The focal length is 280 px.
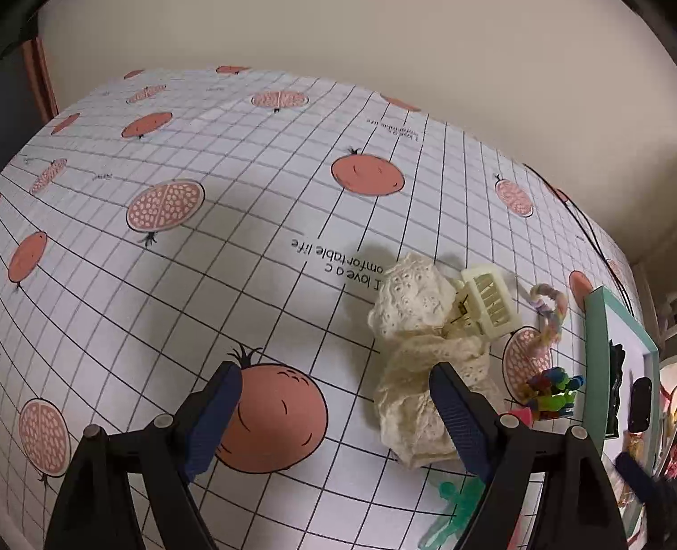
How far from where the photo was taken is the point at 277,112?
0.278 metres

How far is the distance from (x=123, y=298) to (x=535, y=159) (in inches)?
22.42

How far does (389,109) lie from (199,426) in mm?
385

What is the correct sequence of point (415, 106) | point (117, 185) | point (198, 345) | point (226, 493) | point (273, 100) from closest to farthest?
1. point (226, 493)
2. point (198, 345)
3. point (117, 185)
4. point (273, 100)
5. point (415, 106)

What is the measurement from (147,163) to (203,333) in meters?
0.194

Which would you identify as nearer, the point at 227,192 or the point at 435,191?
the point at 227,192

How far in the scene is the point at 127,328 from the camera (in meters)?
0.134

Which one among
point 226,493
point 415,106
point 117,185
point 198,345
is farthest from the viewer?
point 415,106

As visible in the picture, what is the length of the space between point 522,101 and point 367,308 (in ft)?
1.364

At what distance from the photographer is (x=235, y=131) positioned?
24.8cm

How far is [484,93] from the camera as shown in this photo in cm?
31.4

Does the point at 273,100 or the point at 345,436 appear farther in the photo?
the point at 273,100

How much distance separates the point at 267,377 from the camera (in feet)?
0.456

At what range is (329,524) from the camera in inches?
4.00

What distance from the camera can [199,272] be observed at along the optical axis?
163 millimetres

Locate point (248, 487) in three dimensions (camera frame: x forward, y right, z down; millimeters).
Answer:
(106, -47, 110)

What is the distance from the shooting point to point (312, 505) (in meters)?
0.107

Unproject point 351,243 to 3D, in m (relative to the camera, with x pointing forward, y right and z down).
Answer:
(0.195, 0.009, -0.022)

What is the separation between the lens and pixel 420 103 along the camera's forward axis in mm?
367

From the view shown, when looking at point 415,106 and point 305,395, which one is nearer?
point 305,395

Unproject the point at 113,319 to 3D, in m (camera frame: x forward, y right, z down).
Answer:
(0.134, -0.148, 0.026)

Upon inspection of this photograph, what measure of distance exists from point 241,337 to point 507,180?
13.96 inches

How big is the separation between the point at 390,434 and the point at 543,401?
110 mm
